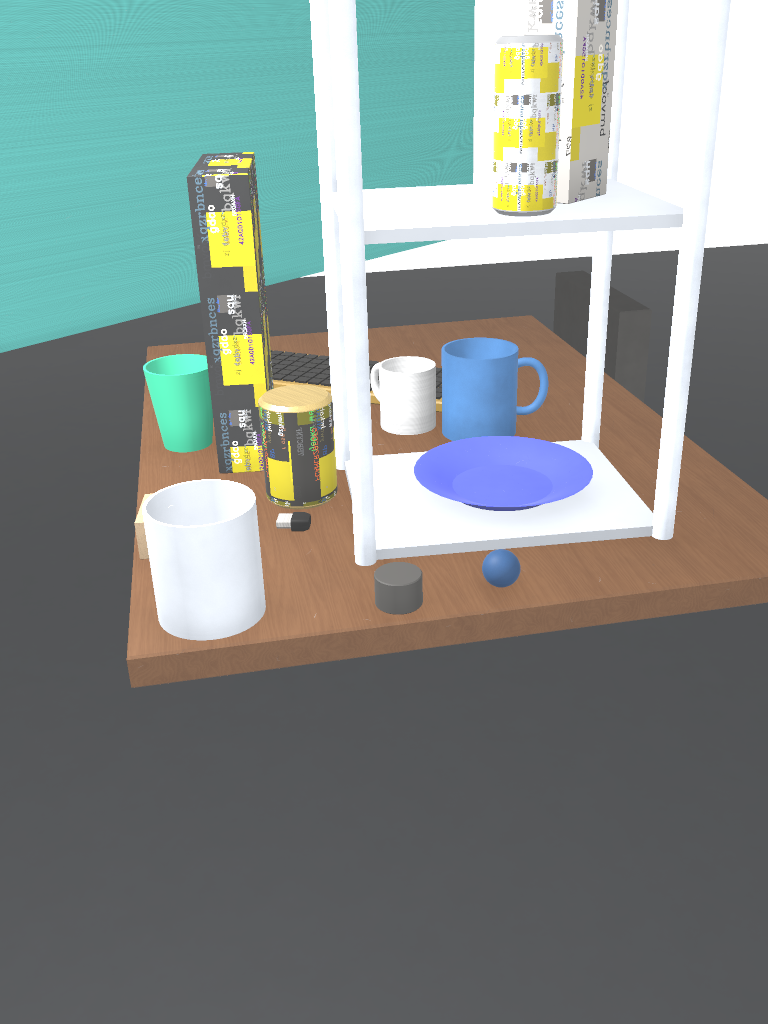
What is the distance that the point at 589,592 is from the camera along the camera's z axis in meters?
0.85

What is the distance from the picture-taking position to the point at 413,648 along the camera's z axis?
832 millimetres

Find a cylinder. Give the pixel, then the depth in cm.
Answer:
(398, 588), 81.7 cm

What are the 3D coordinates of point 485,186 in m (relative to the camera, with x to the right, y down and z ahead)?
(0.099, -0.318, 0.979)

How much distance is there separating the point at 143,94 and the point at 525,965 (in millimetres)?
4134

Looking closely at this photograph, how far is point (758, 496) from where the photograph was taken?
1.01 meters

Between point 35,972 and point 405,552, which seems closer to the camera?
point 405,552

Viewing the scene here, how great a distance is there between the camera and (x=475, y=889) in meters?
1.57

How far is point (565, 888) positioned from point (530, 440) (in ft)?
2.73

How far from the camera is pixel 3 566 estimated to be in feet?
8.45

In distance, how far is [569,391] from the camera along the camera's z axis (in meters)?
1.31

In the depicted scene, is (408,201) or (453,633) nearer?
(453,633)

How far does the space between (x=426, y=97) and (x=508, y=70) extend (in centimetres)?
539.8

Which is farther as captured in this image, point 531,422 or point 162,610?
point 531,422

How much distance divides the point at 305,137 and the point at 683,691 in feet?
13.34

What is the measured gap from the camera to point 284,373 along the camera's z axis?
1362mm

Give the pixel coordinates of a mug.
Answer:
(484,388)

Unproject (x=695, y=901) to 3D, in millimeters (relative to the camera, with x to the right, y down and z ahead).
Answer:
(477, 597, 1536)

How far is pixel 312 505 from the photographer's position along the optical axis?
3.322ft
